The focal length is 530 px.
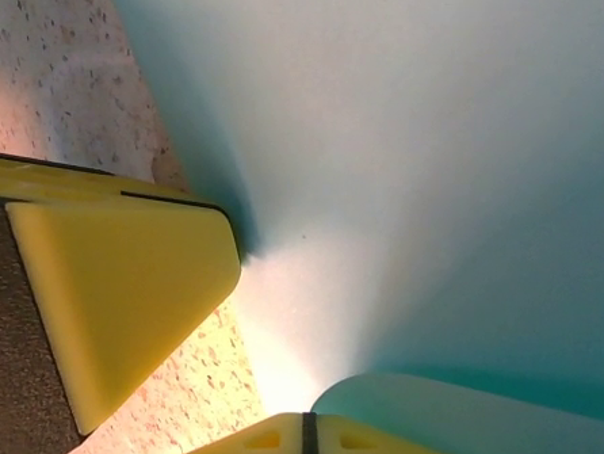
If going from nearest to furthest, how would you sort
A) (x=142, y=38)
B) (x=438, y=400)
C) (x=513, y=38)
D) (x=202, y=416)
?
(x=513, y=38) → (x=438, y=400) → (x=142, y=38) → (x=202, y=416)

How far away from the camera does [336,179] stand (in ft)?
0.285

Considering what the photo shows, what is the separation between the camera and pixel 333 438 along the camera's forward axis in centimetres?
7.8

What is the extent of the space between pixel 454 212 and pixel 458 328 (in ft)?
0.059

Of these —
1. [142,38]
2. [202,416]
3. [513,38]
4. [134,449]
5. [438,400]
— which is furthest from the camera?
[134,449]

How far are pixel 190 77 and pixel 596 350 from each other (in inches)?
3.31

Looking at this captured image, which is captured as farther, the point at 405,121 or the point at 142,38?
the point at 142,38

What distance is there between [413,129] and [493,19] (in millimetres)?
17

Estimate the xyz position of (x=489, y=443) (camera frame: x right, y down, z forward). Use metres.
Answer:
(0.027, 0.031, 0.075)

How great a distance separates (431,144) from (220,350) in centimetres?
7.8

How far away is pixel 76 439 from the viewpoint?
7.6 cm

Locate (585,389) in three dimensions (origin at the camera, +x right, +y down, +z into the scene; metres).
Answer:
(0.037, 0.021, 0.068)

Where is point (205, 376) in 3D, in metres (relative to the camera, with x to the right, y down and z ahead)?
(-0.025, 0.039, 0.137)

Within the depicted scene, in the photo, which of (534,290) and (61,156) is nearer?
(534,290)

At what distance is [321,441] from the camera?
76mm

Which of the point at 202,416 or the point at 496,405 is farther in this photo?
the point at 202,416

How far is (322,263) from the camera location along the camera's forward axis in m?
0.095

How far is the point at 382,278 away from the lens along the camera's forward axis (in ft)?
0.282

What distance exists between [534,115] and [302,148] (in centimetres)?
3.9

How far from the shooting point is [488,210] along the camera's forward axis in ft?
0.230

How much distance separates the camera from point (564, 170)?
6.2 centimetres

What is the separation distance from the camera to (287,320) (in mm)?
106
